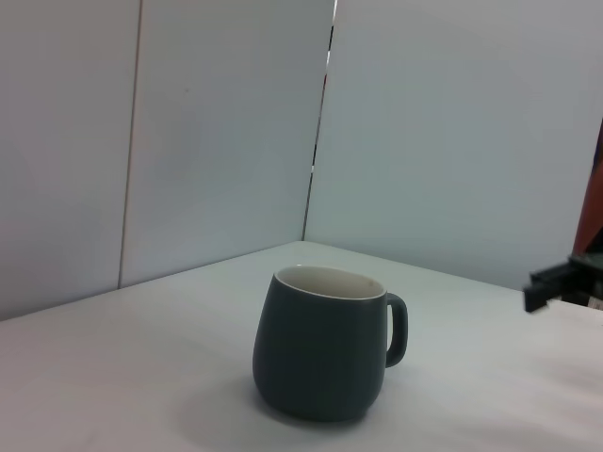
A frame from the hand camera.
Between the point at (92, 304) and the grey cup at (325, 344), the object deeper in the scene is the point at (92, 304).
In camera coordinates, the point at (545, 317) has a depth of 687 mm.
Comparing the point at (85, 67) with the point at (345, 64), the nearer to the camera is the point at (85, 67).
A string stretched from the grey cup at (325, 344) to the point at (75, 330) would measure 233 mm.
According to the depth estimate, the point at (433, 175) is 849 mm from the camera.
